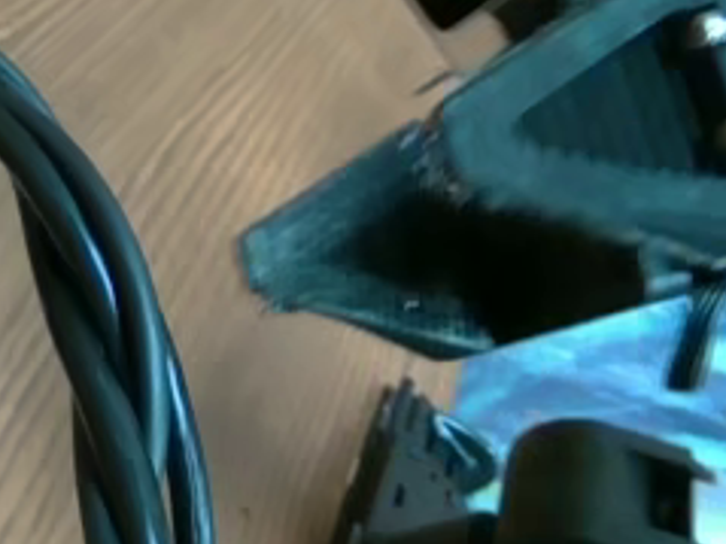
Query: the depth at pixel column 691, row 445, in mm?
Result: ~1088 mm
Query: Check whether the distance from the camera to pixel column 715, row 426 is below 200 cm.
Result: Yes
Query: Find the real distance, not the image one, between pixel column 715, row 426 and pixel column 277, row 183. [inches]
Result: ~25.5 in
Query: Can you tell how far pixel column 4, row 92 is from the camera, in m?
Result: ~0.119 m
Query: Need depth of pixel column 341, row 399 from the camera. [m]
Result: ~0.572 m
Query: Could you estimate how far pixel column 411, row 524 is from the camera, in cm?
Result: ~52.3 cm
